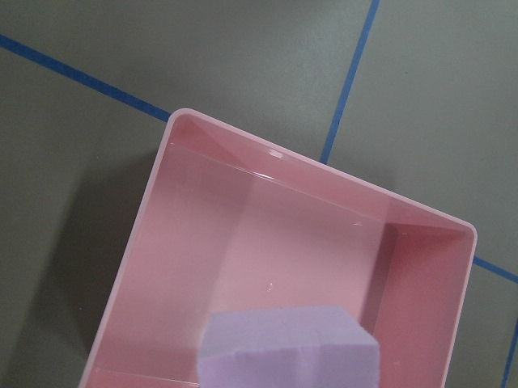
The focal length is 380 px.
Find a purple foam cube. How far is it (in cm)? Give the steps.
Pixel: (316, 347)
Opposite edges: (201, 346), (378, 346)
Size in the image = 378 - 201 = 177 px
Actual size ≈ 6.3 cm
Depth = focal length * actual size / size in the image = 380 * 6.3 / 177 = 13.5 cm
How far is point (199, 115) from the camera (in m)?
0.28
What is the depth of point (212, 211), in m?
0.39
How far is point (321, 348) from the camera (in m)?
0.13
